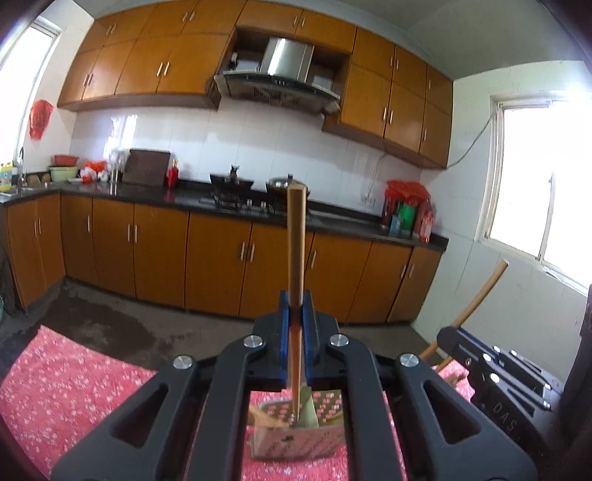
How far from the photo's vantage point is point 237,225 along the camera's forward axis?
4.289 ft

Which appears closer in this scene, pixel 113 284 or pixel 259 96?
pixel 113 284

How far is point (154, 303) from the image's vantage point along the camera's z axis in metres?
1.401

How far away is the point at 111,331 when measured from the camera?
0.986 meters

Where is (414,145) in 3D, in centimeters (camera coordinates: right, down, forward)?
(99.3, -79.6, 157.1)

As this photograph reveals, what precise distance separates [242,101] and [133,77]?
956mm

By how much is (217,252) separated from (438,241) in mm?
1764

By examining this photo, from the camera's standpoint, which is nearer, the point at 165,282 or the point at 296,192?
the point at 296,192

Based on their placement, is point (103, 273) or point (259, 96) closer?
point (103, 273)

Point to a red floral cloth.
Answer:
[74, 389]

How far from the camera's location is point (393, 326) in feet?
5.917

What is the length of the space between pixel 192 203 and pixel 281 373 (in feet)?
4.511

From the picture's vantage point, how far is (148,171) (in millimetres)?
1531

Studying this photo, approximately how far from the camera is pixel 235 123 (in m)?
1.645

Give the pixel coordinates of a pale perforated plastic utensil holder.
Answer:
(296, 440)

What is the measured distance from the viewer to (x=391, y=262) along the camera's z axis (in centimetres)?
157.6

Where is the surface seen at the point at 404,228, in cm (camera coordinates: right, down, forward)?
(99.3, -11.6, 189.7)

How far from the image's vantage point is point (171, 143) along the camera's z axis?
1.583m

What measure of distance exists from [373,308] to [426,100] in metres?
1.857

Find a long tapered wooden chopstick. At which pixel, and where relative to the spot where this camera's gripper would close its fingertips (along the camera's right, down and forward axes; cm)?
[296,252], offset (0.1, -3.0, -3.7)
